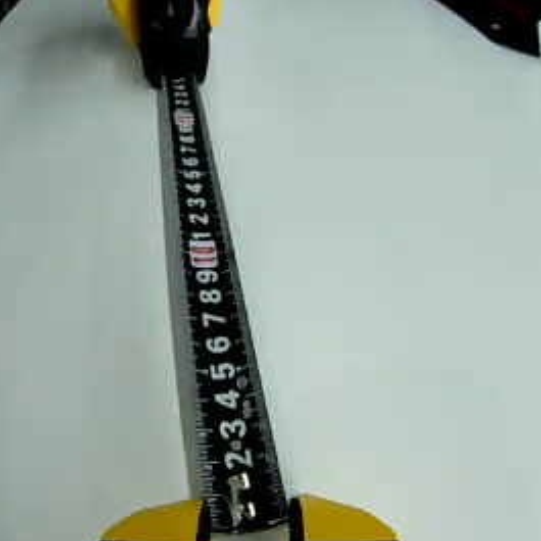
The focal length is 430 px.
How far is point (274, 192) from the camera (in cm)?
20.7
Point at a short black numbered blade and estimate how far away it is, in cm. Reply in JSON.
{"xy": [225, 413], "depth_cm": 13.6}
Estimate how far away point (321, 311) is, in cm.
17.0
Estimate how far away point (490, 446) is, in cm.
13.9
